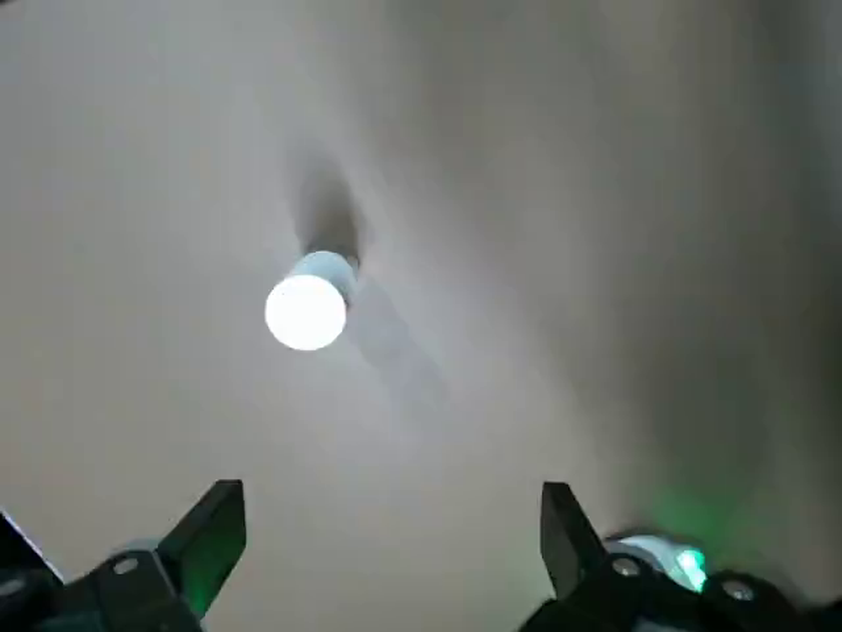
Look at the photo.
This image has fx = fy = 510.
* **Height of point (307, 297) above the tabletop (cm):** 17.6
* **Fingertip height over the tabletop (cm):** 41.4
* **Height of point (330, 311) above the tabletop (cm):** 17.6
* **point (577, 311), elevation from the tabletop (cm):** 0.0
